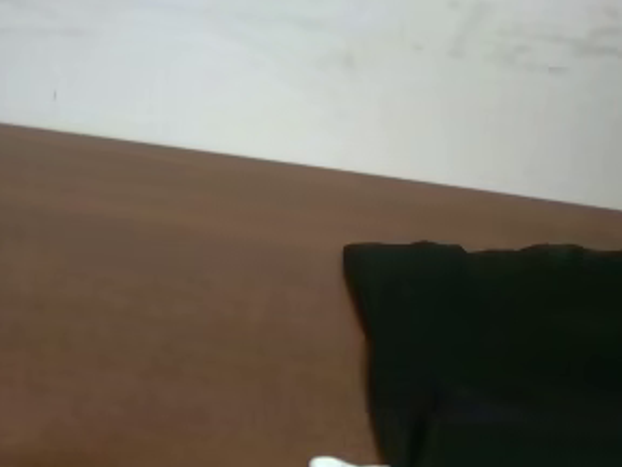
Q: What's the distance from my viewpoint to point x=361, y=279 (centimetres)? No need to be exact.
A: 46 cm
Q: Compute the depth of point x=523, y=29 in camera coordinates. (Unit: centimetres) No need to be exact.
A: 56 cm
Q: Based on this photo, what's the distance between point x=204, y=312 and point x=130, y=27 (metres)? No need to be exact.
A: 0.30 m
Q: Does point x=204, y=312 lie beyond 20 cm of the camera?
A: yes
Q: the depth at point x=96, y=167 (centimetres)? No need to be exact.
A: 61 cm
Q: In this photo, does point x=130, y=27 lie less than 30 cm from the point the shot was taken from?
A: no
